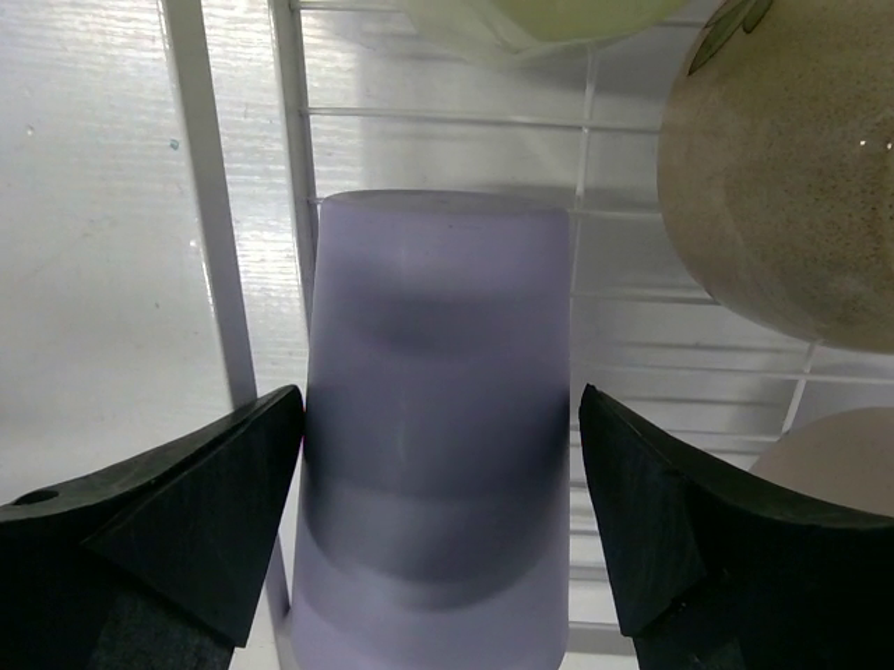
sideways alignment to the tumbler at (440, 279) = right by 0.002 m
tool tip to the tan speckled rounded dish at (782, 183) = 0.096 m
